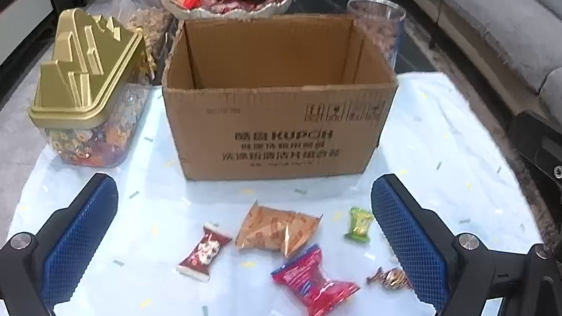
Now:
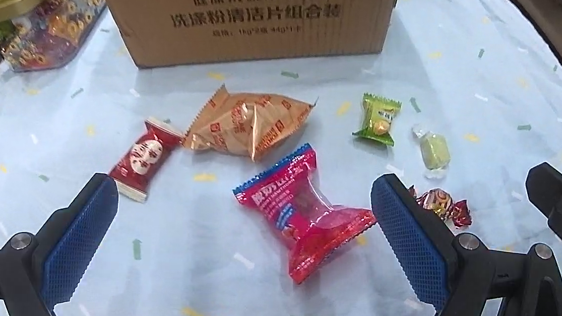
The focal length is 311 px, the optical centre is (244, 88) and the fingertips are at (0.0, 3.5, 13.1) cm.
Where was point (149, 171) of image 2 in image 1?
[211, 261]
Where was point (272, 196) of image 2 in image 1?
[297, 277]
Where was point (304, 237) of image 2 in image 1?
[317, 299]
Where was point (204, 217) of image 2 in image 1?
[250, 289]
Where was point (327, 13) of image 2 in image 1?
[330, 154]
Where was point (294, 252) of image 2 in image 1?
[311, 307]
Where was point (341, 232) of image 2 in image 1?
[338, 295]
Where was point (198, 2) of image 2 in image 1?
[244, 147]
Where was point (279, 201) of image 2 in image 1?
[302, 279]
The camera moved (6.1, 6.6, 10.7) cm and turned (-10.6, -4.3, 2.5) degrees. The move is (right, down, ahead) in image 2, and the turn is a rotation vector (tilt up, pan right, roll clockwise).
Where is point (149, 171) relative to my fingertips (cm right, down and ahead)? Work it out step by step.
Match in image 1: (211, 261)
Lens distortion: noticeable, but triangulation still works here
Without the rotation = (211, 261) rotated by (10.6, 4.3, -2.5) degrees = (242, 192)
Shift in x = 242 - 149 = 93 px
Pixels from centre = 242 - 244 = -2 px
Depth = (focal length * move right - pixels from centre * move ahead) / shift = (311 * 6.1 - (-2) * 10.7) / 93 = (1897.1 - (-21.4)) / 93 = 1918.5 / 93 = 20.6 cm
Right of the camera: about -6.6 cm
Down from the camera: about 5.9 cm
Offset = (right, down, depth) - fingertips = (-6.6, 5.9, 20.6) - (0.0, 3.5, 13.1) = (-6.6, 2.4, 7.5) cm
If I closed now, would that point be between the fingertips? no
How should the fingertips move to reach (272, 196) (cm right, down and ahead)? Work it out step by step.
Match in image 1: (297, 277)
Lens distortion: too large to triangulate
Estimated depth: about 16.9 cm
Right of the camera: about 1.6 cm
Down from the camera: about 6.2 cm
Offset = (right, down, depth) - fingertips = (1.6, 6.2, 16.9) - (0.0, 3.5, 13.1) = (1.6, 2.7, 3.8) cm
If I closed now, would that point be between the fingertips? no
